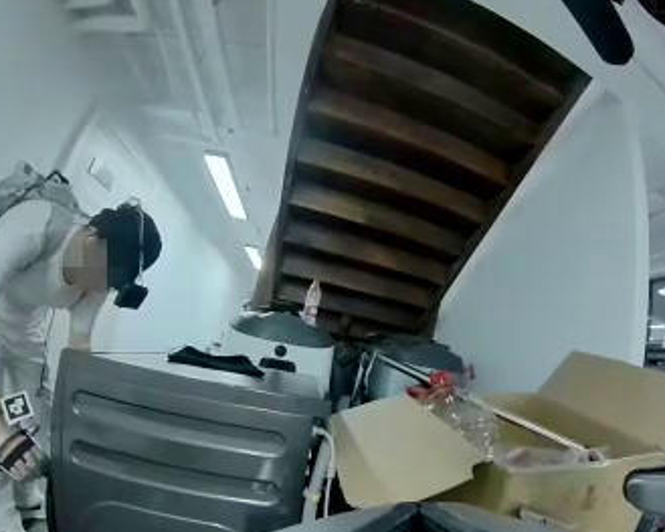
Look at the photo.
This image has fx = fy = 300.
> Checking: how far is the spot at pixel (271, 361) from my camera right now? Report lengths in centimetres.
131 cm
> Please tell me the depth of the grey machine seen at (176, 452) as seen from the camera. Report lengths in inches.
19 in
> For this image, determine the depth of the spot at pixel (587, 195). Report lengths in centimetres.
116 cm
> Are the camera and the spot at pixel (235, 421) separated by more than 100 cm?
no
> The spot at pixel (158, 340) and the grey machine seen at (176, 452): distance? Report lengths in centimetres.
317 cm
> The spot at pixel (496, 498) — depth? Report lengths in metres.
0.36 m
